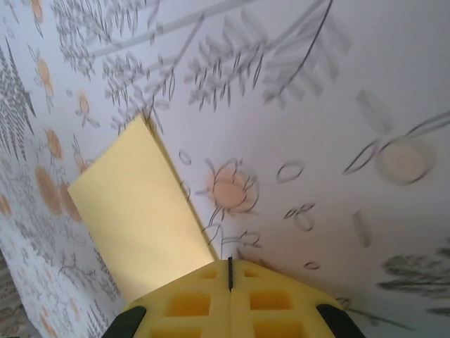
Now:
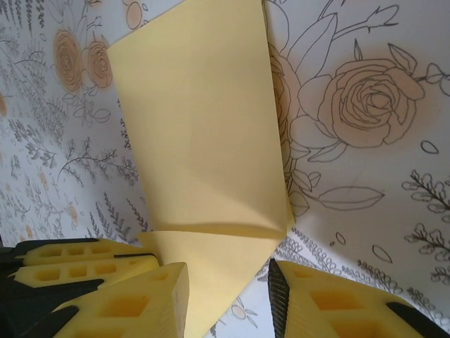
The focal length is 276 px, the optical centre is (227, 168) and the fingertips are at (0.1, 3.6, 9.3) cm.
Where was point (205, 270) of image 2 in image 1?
out of view
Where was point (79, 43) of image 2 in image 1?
[53, 181]
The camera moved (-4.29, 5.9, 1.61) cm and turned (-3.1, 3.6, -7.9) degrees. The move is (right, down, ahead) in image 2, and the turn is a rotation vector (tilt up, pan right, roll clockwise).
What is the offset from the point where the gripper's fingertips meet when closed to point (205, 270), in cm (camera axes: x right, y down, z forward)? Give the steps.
Same point in image 1: out of view, so can't triangulate
Depth by eye ≈ 13.5 cm
Right of the camera = (x − centre x) × depth ÷ focal length = (205 − 227) × 13.5 ÷ 276 = -1.1 cm
Down from the camera = (y − centre y) × depth ÷ focal length = (270 − 168) × 13.5 ÷ 276 = 5.0 cm
Offset = (right, down, depth) − fingertips = (-1.1, 5.0, 13.5) − (0.1, 3.6, 9.3) = (-1.2, 1.4, 4.2) cm
If I closed now, would that point be between the fingertips? no
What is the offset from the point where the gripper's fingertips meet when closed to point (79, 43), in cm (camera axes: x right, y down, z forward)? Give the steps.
Same point in image 1: (53, 181)
Lens distortion: small
Without the rotation = (53, 181) rotated by (3.1, -3.6, 7.9) degrees = (28, 140)
Disparity in y = 140 − 43 = 97 px
Pixels from centre = 140 − 168 = -28 px
Depth = (focal length × move down − pixels from centre × move ahead) ÷ disparity = (276 × 5.9 − (-28) × 1.61) ÷ 97 = (1628.4 − (-45.08)) ÷ 97 = 1673.48 ÷ 97 = 17.3 cm
Right of the camera ≈ -9.4 cm
Down from the camera ≈ -8.0 cm
Offset = (right, down, depth) − fingertips = (-9.4, -8.0, 17.3) − (0.1, 3.6, 9.3) = (-9.5, -11.6, 8.0) cm
If I closed now, would that point be between the fingertips? no
